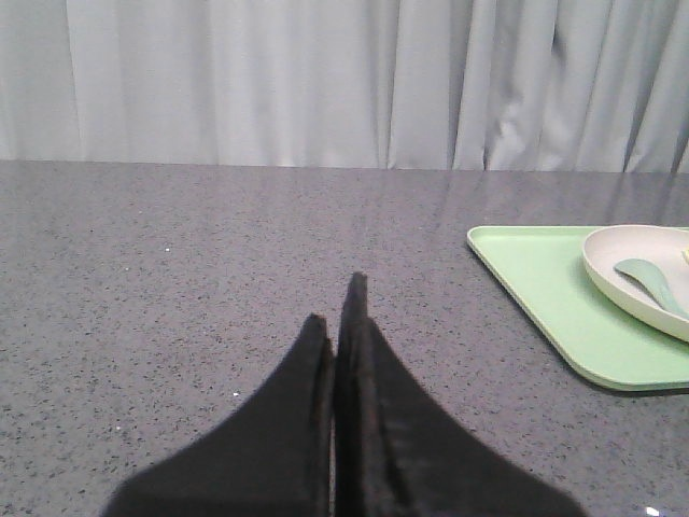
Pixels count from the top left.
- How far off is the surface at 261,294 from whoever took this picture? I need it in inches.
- 18.2 in.
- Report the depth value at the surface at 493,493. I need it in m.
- 0.059 m.
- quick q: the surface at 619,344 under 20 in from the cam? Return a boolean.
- True
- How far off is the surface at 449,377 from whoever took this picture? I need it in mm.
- 380 mm.
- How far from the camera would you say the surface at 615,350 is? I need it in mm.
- 423 mm.
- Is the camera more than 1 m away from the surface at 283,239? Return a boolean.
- False
